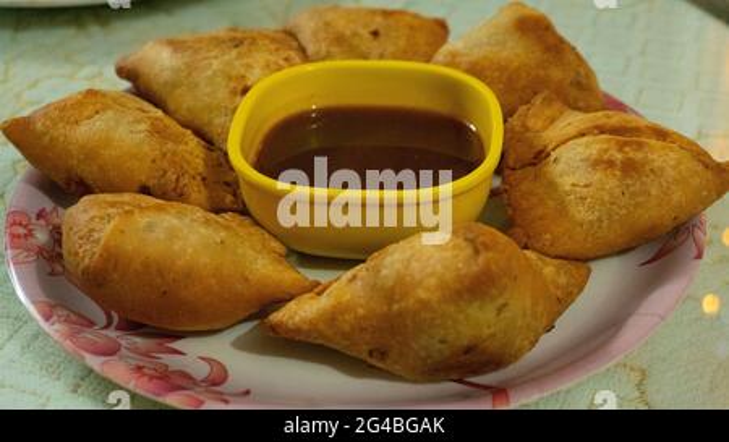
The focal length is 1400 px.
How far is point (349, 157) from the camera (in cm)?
50.0
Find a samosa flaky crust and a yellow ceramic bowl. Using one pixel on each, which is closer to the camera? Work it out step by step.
Samosa flaky crust: pixel (439, 305), depth ≈ 41.6 cm
Yellow ceramic bowl: pixel (358, 94), depth ≈ 52.9 cm
Depths: 41.6 < 52.9
Answer: samosa flaky crust
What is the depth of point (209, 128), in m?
0.52
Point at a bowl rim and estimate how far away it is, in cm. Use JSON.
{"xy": [366, 193], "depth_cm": 45.8}
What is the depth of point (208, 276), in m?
0.44
